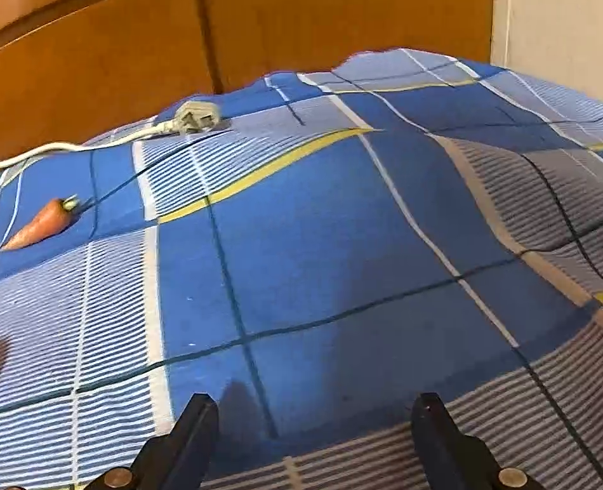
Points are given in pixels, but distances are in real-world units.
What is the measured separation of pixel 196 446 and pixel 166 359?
0.195 ft

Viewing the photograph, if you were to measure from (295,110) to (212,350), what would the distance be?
0.241m

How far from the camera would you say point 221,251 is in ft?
0.612

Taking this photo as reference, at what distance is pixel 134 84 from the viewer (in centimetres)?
36.7

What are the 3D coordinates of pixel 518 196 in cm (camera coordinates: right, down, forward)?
(11.0, -2.8, 17.7)

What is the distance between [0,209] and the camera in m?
0.272

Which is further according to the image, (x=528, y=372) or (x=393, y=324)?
(x=393, y=324)

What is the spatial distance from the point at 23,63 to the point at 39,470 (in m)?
0.396

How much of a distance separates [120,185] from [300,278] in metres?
0.153

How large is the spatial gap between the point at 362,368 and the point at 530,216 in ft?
0.396

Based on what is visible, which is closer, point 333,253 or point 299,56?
point 333,253

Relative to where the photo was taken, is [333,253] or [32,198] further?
[32,198]

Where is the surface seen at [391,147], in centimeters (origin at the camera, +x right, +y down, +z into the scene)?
(4.8, -5.3, 20.3)

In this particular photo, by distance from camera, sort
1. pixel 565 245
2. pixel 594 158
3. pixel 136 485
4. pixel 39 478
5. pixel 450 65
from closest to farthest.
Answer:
pixel 136 485, pixel 39 478, pixel 565 245, pixel 594 158, pixel 450 65

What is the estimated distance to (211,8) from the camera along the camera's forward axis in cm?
34.7

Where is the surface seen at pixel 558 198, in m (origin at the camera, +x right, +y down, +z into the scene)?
(0.131, -0.028, 0.169)

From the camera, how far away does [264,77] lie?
1.352 feet

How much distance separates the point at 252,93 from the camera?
14.95 inches

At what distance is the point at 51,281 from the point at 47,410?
0.289 ft

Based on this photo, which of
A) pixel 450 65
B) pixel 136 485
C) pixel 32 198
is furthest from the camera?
pixel 450 65

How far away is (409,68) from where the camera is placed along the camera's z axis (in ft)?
1.288

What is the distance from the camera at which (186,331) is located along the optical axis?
0.492 ft

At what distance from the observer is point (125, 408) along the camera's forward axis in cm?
12.3
